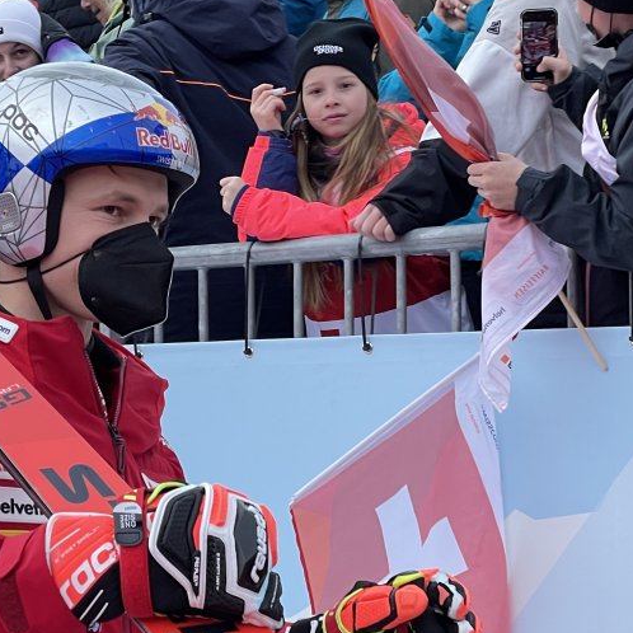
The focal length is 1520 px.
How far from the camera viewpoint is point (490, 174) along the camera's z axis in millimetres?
4061

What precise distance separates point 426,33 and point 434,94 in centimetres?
155

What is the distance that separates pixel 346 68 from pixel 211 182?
71cm

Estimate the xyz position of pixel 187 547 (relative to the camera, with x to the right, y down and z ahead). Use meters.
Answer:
(-0.17, 0.31, 2.05)

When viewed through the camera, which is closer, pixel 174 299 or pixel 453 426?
pixel 453 426

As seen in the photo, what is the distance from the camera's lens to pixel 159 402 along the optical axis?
2924 mm

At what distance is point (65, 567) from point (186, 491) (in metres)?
0.20

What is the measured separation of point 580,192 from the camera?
13.0ft

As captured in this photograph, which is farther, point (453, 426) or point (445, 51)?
point (445, 51)

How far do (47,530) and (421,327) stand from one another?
2.64m

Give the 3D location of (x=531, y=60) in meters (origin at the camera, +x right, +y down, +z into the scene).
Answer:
(0.60, -0.71, 4.23)

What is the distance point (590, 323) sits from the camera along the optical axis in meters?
4.11

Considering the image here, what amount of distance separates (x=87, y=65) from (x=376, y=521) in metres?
1.73

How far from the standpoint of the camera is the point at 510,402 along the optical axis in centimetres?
418

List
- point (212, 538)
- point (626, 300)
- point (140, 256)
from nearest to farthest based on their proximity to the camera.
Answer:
point (212, 538)
point (140, 256)
point (626, 300)

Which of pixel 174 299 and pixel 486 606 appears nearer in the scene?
pixel 486 606

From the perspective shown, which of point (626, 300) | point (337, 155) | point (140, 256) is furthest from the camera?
point (337, 155)

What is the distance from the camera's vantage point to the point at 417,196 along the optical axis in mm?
4511

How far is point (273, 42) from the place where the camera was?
5.85 metres

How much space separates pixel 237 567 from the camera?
2.08 metres

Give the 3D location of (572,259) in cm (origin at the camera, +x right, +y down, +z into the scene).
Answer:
(69, -15, 412)

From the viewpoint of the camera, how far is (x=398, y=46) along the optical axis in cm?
386

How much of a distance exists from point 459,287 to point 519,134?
1.59 ft
